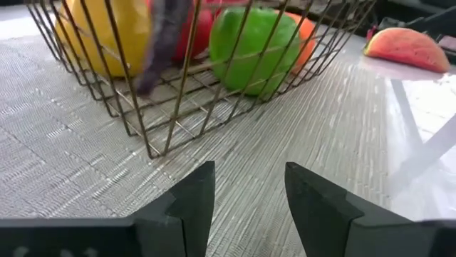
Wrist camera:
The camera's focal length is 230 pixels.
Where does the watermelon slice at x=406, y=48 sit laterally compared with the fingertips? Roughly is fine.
Right 0.25 metres.
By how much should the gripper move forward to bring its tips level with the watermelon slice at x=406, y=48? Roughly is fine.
0.27 metres.
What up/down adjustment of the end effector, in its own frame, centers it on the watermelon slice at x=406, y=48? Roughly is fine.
Up 0.05 metres.
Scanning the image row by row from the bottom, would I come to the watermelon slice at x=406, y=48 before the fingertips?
No.
